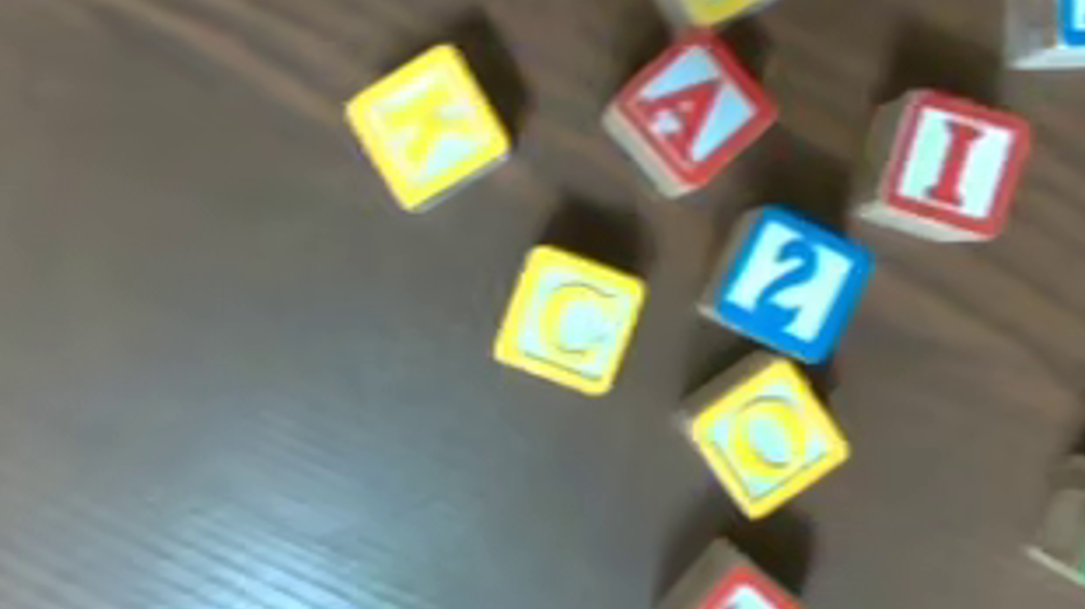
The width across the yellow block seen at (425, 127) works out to 30 millimeters.
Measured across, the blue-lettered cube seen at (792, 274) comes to 33 millimeters.
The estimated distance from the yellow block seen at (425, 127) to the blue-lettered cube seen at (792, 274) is 96 millimeters.
